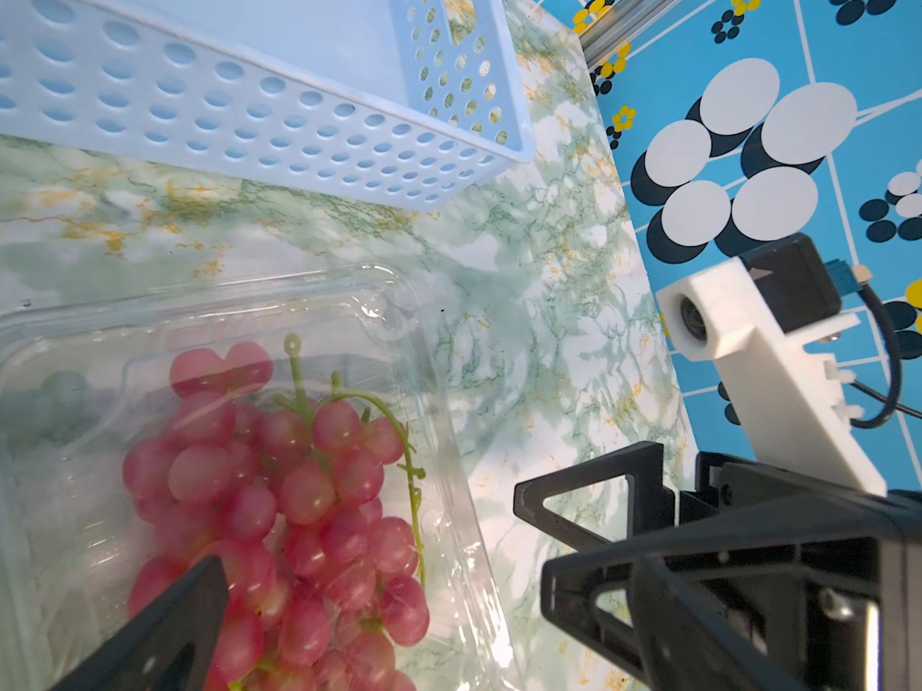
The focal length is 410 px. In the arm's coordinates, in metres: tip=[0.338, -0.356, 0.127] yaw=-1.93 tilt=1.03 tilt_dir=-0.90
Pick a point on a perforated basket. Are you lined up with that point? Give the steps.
Perforated basket: pixel (364, 100)
Where the gripper would land if lowered straight down: (249, 547)
Offset right in the image ≈ -0.009 m (measured parallel to the ground, though from here the point appears right of the landing spot)
Offset up in the image ≈ 0.154 m
Image right, in the arm's axes = (cos(yaw), sin(yaw)) = (cos(-1.93), sin(-1.93)) = (-0.352, -0.936)
Image up, in the arm's axes = (-sin(yaw), cos(yaw)) = (0.936, -0.352)
Move = offset right * image right + offset up * image up = -0.009 * (-0.352, -0.936) + 0.154 * (0.936, -0.352) = (0.147, -0.046) m
Target = tip + move = (0.338, -0.356) + (0.147, -0.046) = (0.485, -0.402) m
Length of the move = sqrt(0.147^2 + (-0.046)^2) = 0.154 m
Lined up (within 0.02 m)? 0.154 >= 0.02, so no
